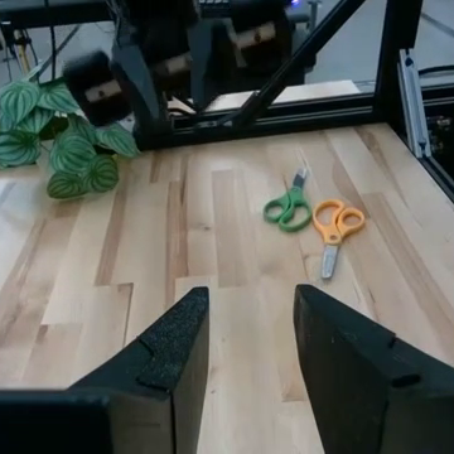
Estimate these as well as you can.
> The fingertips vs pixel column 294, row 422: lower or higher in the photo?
The fingertips are higher in the photo.
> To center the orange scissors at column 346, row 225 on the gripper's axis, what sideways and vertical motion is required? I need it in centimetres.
The gripper should go 13.4 cm to the right and 9.3 cm down.
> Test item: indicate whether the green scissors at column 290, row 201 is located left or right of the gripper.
The green scissors at column 290, row 201? right.
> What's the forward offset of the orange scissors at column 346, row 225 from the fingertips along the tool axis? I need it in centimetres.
33.1 cm.
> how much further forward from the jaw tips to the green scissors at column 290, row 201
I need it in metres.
0.376 m along the approach axis.
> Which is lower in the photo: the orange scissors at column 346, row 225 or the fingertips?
The fingertips are lower in the photo.
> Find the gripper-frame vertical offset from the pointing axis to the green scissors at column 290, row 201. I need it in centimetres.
For the arm to point straight at the green scissors at column 290, row 201, its up/down shift in the gripper's own frame is 7.8 cm down.
